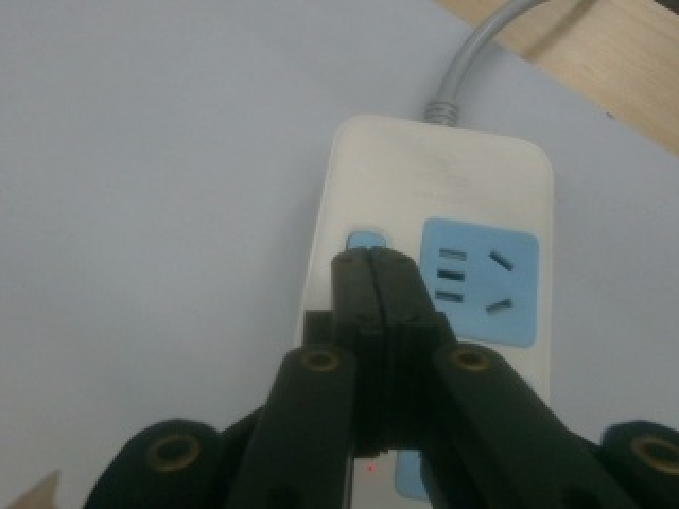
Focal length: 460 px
[request] Find the difference in distance from the camera, the surface at (143,158) versus the white power strip located at (442,213). Round it. Reply in plain English.
[reply] In this image, the surface at (143,158) is behind the white power strip located at (442,213) by roughly 3 centimeters.
[request] how far away is the light blue socket located at (480,281) from the camera in this shot
Round it. Reply in plain English.
[reply] The range from the camera to the light blue socket located at (480,281) is 14 centimeters.
[request] How far does the small blue switch located at (361,240) sit from the white power strip located at (442,213)? Round it. Reply in plain English.
[reply] From the white power strip located at (442,213) to the small blue switch located at (361,240) it is 3 centimeters.
